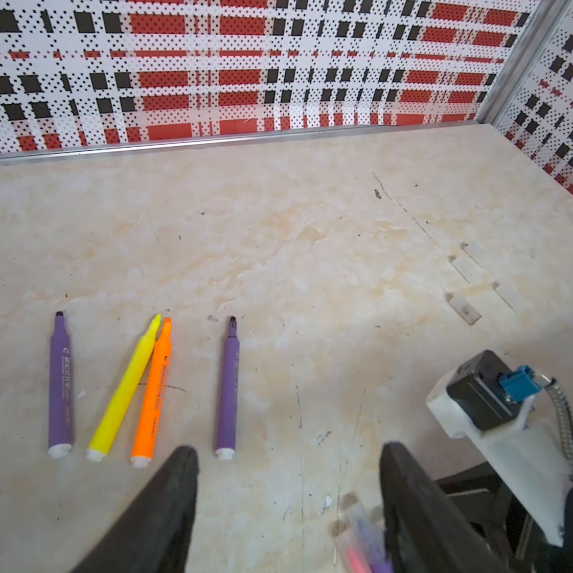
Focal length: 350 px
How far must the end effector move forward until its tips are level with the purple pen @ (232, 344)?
Approximately 0.199 metres
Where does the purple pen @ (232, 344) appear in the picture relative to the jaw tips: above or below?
Above
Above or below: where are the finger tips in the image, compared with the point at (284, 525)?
Above
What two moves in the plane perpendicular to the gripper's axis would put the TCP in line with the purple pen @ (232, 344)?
Left by 0.052 metres, down by 0.121 metres
